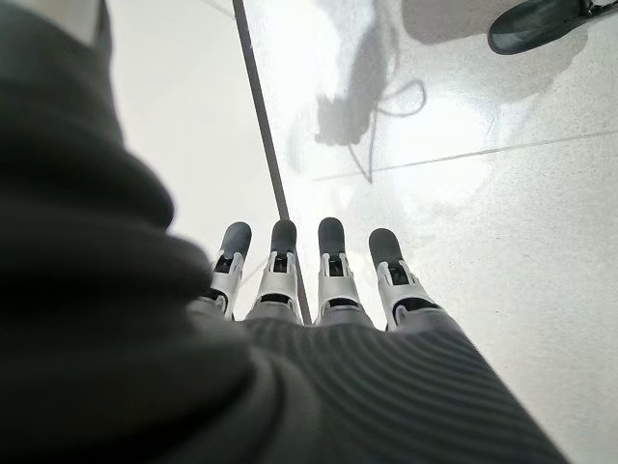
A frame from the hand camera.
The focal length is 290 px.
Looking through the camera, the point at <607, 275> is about eighteen inches away.
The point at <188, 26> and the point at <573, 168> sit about twenty-four inches from each other.
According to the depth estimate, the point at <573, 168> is seventeen inches from the camera.
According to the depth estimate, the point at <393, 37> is nineteen inches from the camera.
